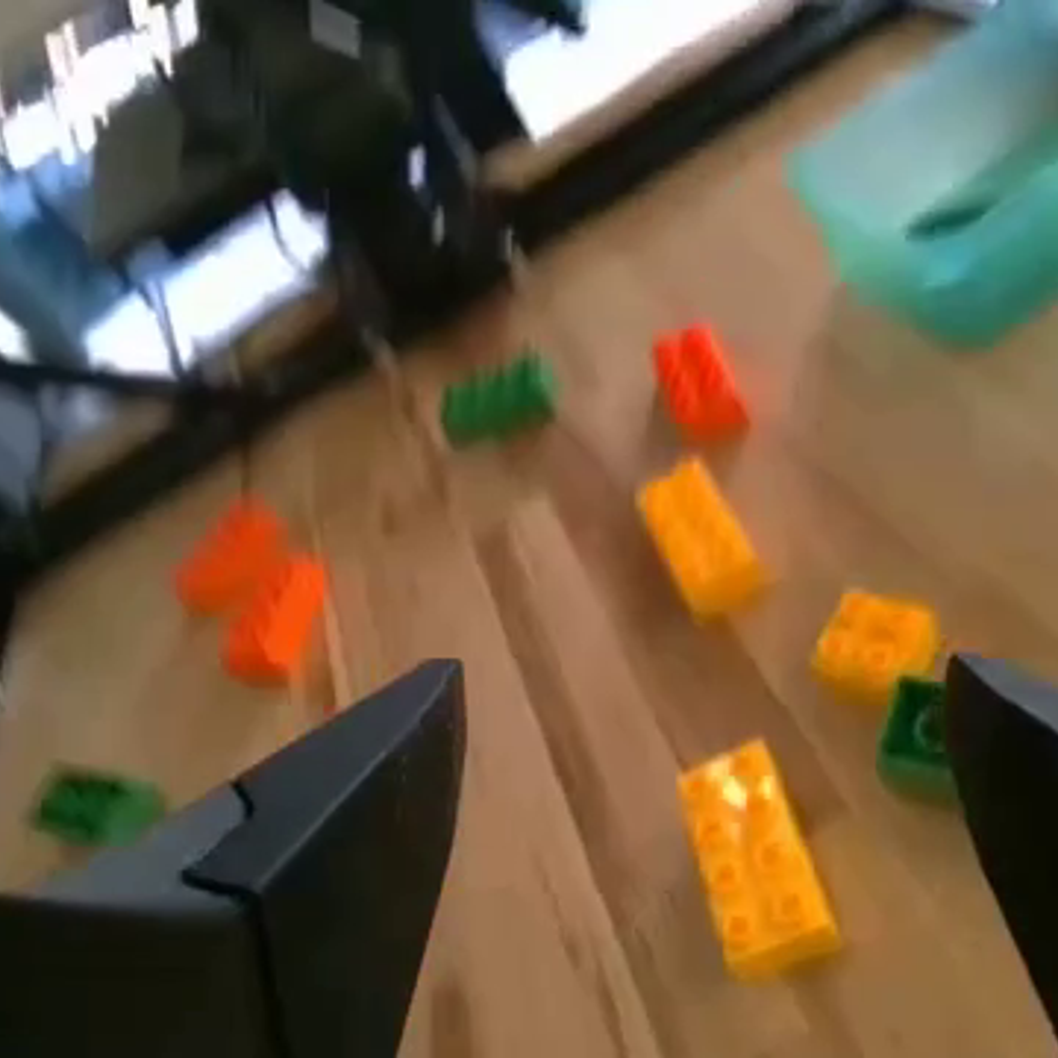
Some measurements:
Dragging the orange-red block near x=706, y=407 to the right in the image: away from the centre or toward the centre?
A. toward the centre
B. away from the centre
B

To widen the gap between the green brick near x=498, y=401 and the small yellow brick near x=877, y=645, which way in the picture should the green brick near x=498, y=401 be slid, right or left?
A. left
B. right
A

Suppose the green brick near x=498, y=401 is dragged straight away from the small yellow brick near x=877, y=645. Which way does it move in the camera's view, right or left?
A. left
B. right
A

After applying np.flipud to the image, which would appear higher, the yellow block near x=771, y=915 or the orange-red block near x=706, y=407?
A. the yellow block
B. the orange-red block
A

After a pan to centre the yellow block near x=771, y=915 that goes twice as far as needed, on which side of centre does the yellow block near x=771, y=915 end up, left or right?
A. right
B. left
B

